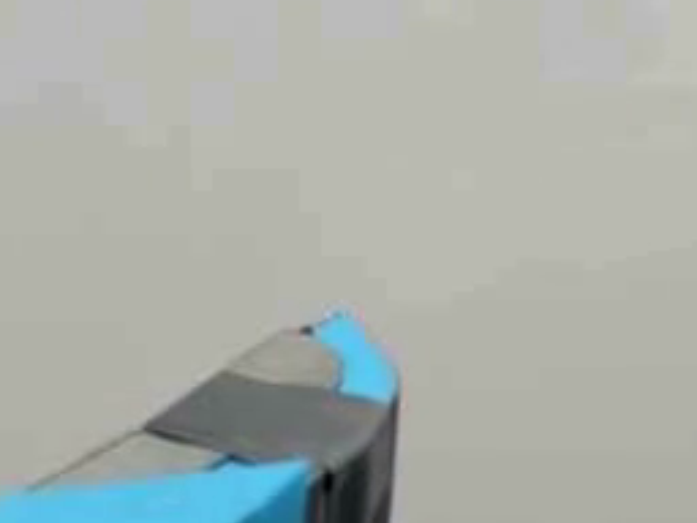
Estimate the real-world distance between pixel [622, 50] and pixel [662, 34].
Best guess: 1.0 cm.
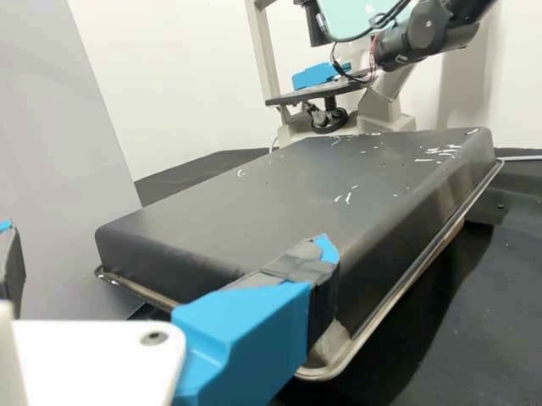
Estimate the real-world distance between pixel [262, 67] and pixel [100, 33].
Best guess: 46.6 cm.
